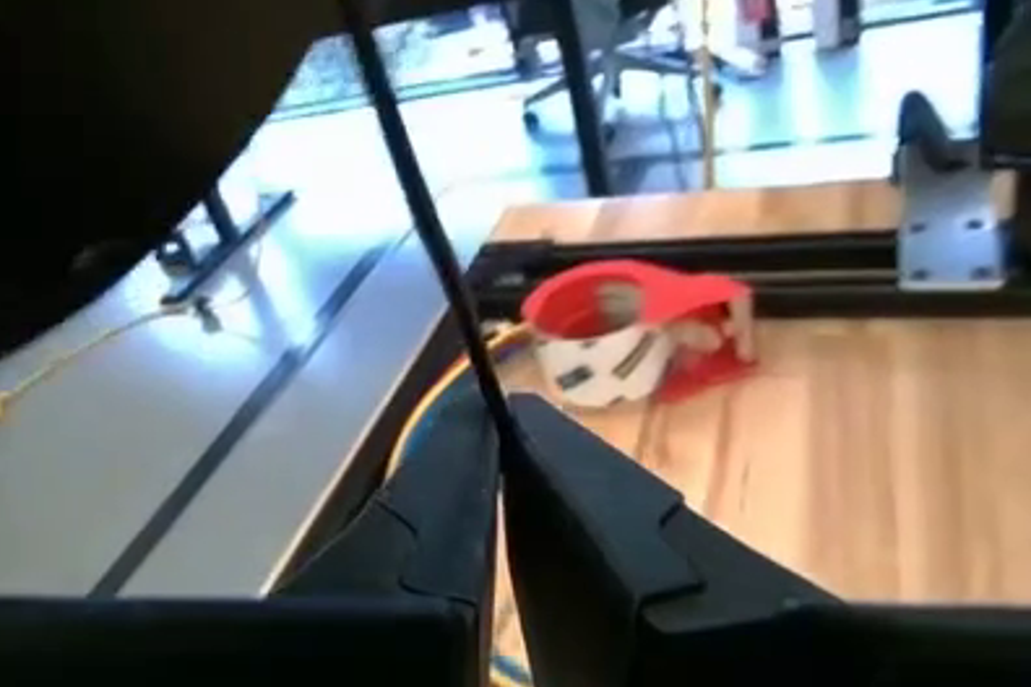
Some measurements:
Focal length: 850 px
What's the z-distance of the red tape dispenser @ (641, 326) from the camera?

19.1in

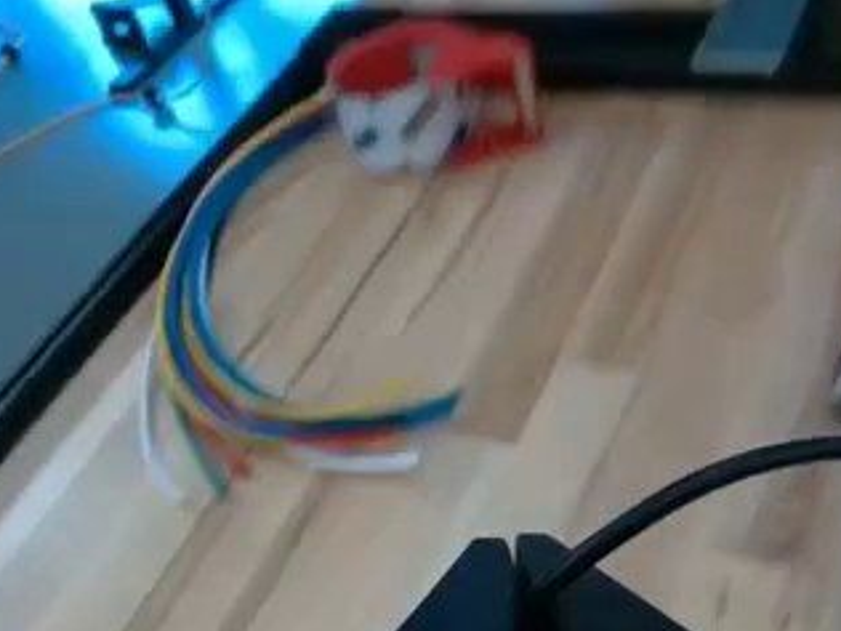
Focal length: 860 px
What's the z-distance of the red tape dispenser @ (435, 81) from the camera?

20.2in

